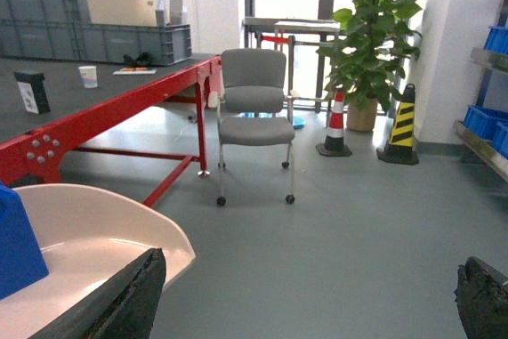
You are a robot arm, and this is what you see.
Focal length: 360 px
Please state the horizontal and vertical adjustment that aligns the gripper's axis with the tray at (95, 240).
0.186 metres to the left / 0.143 metres down

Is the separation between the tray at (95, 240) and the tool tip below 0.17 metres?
no

